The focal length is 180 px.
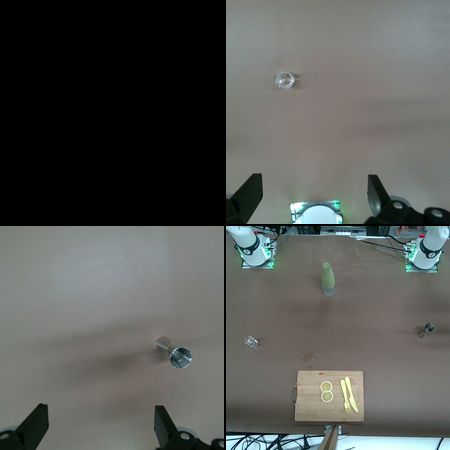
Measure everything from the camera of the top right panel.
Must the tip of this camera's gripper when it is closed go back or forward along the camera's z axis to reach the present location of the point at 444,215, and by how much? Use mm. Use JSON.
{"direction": "back", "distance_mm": 67}

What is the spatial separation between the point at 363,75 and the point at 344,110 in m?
0.13

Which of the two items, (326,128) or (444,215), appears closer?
(444,215)

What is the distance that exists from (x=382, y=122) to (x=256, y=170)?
0.49 meters

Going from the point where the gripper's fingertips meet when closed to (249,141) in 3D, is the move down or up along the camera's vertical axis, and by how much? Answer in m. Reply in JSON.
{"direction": "down", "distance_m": 0.042}

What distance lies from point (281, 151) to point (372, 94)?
37.7 cm

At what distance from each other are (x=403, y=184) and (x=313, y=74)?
0.55 m

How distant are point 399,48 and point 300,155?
1.620 feet

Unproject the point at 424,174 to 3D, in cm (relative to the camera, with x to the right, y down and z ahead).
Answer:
(34.2, 24.8, 72.5)

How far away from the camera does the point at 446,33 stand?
1.912 ft

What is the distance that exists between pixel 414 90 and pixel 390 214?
1.933ft

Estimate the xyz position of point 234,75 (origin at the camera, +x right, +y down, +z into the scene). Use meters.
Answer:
(-0.327, -0.114, 0.551)

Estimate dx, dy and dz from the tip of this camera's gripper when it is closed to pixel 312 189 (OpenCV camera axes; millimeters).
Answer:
(-80, 240, 531)

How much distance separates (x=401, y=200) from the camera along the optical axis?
0.75 m

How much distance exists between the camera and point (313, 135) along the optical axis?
24.90 inches

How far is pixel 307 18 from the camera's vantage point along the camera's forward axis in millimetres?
528

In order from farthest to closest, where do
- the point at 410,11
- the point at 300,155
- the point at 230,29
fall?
the point at 300,155, the point at 410,11, the point at 230,29

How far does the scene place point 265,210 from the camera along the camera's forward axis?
701 millimetres

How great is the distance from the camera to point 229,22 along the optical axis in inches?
20.03

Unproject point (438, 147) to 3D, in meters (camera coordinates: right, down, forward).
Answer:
(0.376, 0.135, 0.696)

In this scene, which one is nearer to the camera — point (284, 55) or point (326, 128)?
point (284, 55)

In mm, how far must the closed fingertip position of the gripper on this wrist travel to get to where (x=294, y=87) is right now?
457

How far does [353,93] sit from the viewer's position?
60.6cm

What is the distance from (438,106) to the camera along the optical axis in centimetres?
64.9

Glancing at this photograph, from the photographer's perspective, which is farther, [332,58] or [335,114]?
[335,114]

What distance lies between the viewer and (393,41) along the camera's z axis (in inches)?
22.55

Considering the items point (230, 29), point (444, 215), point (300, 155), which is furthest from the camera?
point (300, 155)
